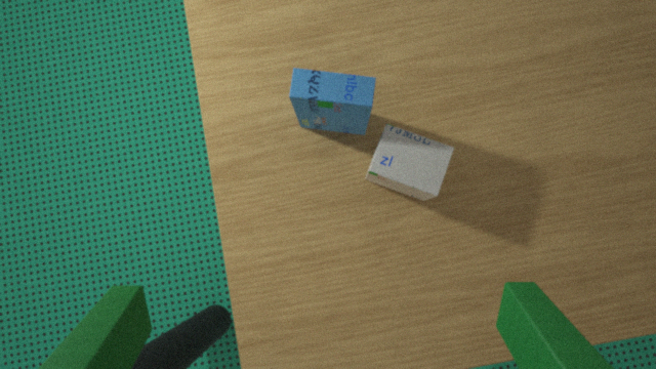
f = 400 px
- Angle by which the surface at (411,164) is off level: 0°
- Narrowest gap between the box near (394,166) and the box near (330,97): 0.7 inches
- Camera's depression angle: 83°
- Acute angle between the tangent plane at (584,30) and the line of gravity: 90°
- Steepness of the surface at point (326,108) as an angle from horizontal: 90°
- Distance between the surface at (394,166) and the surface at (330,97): 4.0 inches
